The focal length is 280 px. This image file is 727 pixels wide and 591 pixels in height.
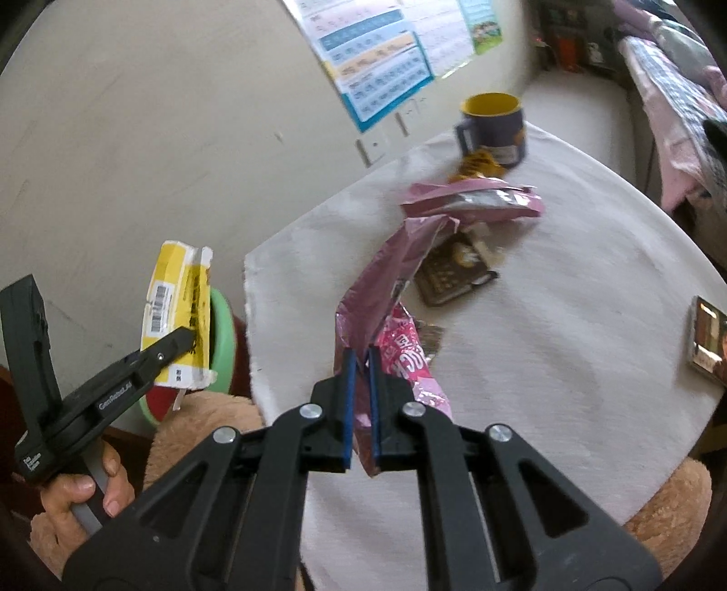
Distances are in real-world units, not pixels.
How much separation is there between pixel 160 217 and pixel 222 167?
0.520ft

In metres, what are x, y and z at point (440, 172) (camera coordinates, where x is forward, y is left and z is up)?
(0.360, -0.110, 0.160)

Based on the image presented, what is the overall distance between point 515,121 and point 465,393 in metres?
0.309

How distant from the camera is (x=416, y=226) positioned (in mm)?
136

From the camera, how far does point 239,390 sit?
317mm

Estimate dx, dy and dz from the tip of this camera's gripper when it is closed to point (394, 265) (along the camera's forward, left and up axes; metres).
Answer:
(0.003, -0.014, 0.046)

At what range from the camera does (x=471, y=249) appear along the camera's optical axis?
24.4 cm

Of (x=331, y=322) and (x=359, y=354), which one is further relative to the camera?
(x=331, y=322)

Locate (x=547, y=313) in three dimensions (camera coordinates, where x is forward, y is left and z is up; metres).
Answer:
(0.207, -0.164, -0.024)

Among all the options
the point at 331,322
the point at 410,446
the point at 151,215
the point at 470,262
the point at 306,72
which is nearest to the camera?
the point at 410,446

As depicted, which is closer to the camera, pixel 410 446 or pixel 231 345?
pixel 410 446

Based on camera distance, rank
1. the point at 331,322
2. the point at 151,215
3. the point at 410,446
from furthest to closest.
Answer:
1. the point at 151,215
2. the point at 331,322
3. the point at 410,446

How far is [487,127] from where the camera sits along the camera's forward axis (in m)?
0.273

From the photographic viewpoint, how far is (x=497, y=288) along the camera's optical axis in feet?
0.790

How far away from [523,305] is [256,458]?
237 millimetres

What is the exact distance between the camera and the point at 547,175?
28.1 centimetres

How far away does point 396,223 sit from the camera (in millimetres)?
340

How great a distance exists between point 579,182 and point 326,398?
1.211 ft

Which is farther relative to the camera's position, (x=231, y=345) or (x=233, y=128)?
(x=233, y=128)

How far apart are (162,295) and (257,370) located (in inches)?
6.14

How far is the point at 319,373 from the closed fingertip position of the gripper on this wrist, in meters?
0.157

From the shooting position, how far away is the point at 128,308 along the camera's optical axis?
42.7 cm

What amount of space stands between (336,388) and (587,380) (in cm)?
20.6

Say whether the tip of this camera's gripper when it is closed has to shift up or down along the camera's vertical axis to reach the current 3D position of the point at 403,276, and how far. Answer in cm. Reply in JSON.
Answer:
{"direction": "up", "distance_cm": 4.1}

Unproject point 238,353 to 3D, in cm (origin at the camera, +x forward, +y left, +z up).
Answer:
(33.4, 16.2, -8.8)

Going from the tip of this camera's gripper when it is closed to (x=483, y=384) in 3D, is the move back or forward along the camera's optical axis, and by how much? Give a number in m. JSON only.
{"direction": "forward", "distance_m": 0.073}

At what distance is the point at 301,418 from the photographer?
0.076 metres
